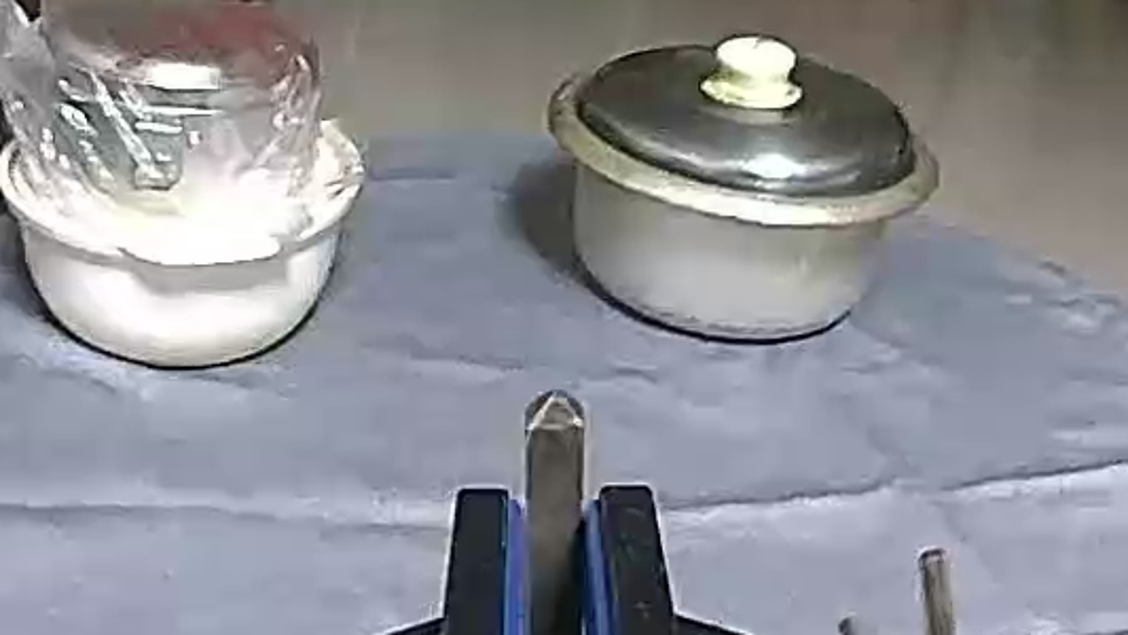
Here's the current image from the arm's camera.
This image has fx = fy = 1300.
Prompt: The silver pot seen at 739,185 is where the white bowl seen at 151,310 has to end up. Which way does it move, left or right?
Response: right

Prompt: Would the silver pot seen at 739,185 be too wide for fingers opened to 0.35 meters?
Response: no

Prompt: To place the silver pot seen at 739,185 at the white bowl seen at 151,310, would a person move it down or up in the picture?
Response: down

